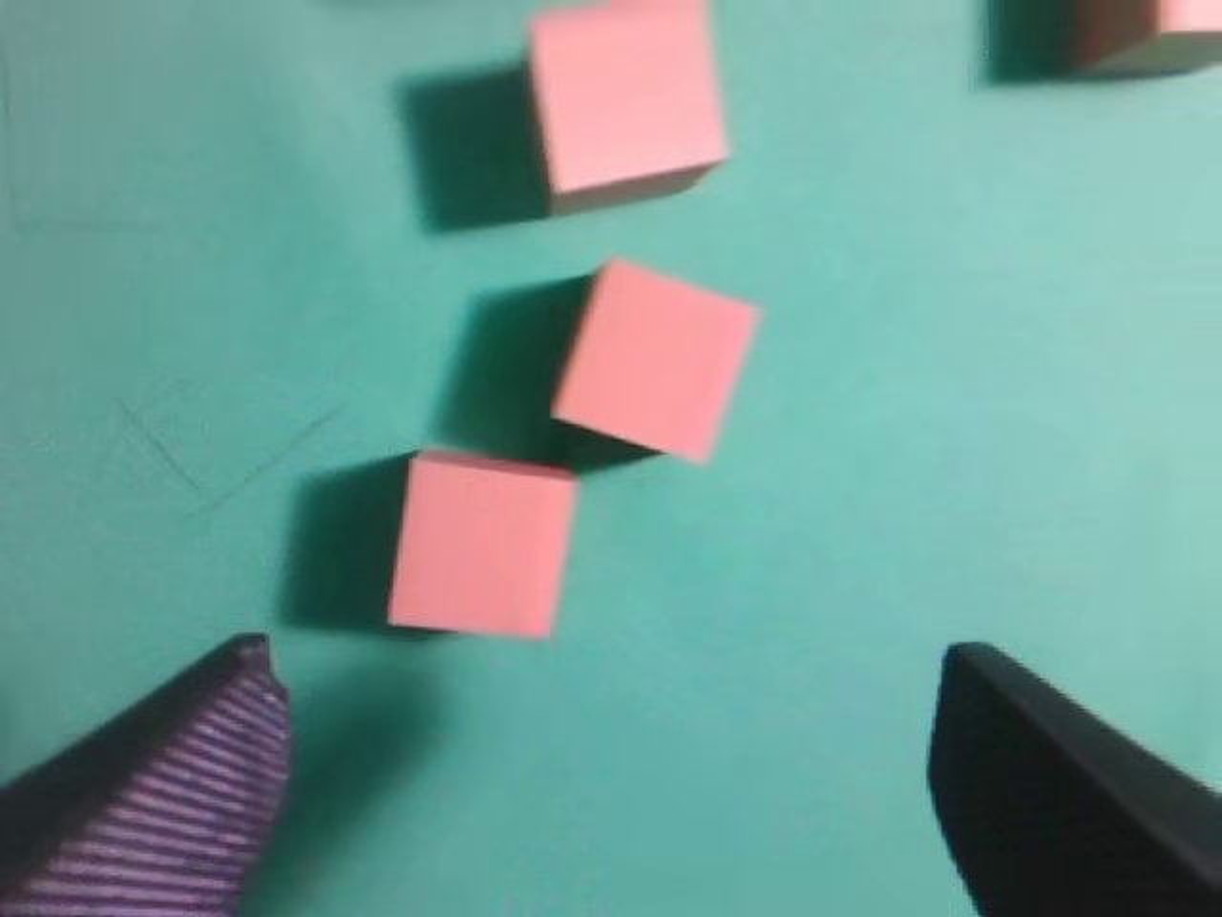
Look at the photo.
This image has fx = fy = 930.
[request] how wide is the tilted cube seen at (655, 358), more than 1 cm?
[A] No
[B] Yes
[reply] B
